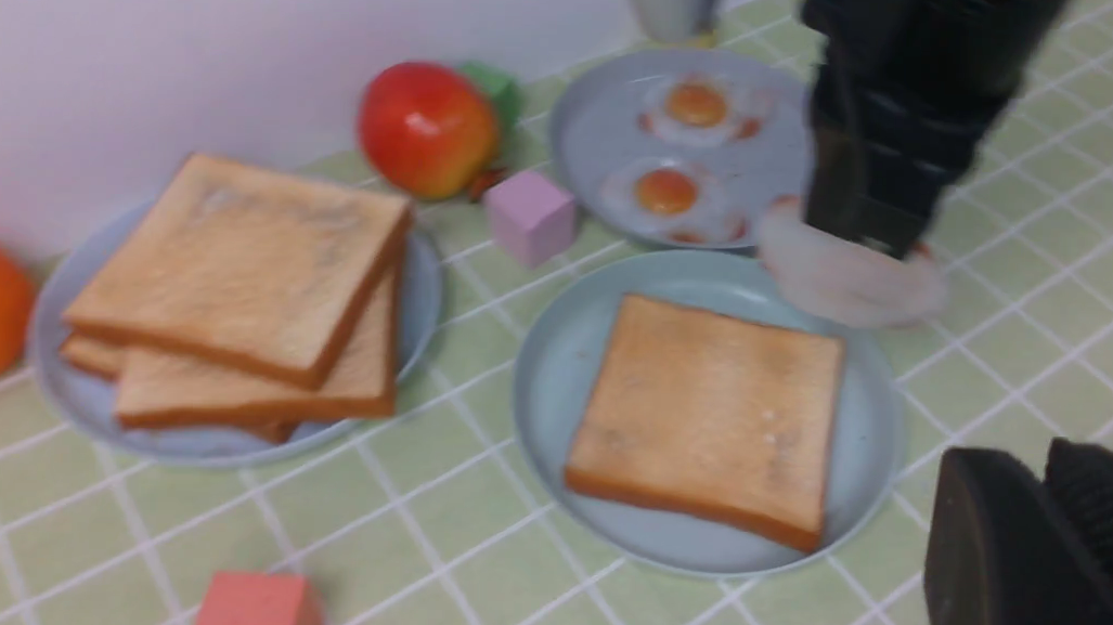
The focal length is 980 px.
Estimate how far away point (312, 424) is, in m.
0.449
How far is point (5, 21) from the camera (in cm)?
43.2
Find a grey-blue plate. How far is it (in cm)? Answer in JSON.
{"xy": [761, 167], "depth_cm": 60.1}
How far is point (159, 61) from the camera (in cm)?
48.9
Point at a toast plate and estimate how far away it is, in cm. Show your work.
Pixel: (713, 281)
Edges: (542, 313), (867, 519)
Size in the image = √((867 - 542)² + (519 - 313)²) = 385 px
Actual size ≈ 18.6 cm
Depth = focal length × actual size / size in the image = 980 × 18.6 / 385 = 47.3 cm
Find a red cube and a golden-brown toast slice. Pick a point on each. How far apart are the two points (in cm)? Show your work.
Red cube: at (260, 613), depth ≈ 35.8 cm
Golden-brown toast slice: at (703, 432), depth ≈ 43.1 cm
Gap across the image ≈ 17.4 cm
Depth gap = 43.1 - 35.8 = 7.3 cm
Straight-line distance = √(gap across the image² + depth gap²) = √(17.4² + 7.3²) = 18.9 cm
